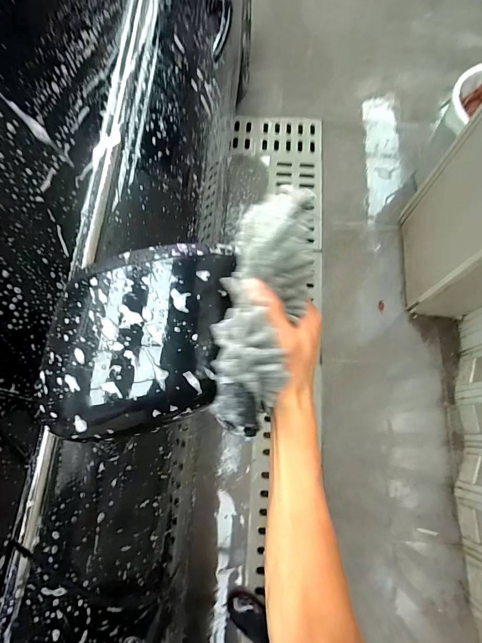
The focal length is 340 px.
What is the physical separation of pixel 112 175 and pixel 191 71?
0.305 m

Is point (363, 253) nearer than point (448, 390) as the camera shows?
No

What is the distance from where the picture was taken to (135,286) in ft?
0.921

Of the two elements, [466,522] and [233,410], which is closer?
[233,410]

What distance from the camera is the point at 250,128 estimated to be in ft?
5.637

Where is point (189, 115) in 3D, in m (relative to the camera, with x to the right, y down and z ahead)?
(-0.091, -0.365, 0.605)

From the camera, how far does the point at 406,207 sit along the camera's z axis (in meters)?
1.432

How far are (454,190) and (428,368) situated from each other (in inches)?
26.71

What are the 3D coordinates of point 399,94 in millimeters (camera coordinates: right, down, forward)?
(775, -1109, 1665)

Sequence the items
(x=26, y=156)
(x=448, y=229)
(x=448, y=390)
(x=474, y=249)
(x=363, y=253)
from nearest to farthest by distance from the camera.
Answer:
(x=26, y=156) < (x=474, y=249) < (x=448, y=229) < (x=448, y=390) < (x=363, y=253)

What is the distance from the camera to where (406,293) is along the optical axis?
1.451 metres

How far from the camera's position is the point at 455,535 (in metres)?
1.267

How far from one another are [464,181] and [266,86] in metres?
1.190

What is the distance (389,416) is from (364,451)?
229mm

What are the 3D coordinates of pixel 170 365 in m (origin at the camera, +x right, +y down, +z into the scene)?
(-0.057, 0.035, 0.274)

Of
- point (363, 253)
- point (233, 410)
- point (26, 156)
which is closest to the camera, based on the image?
point (233, 410)

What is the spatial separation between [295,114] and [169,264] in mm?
1799

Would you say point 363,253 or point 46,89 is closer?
point 46,89

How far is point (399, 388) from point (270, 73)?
170.9 cm

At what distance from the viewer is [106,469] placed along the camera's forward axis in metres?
0.414

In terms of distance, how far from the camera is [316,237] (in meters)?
1.516

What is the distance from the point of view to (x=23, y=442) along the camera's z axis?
35.3 centimetres

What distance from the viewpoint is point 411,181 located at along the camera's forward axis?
1530 millimetres
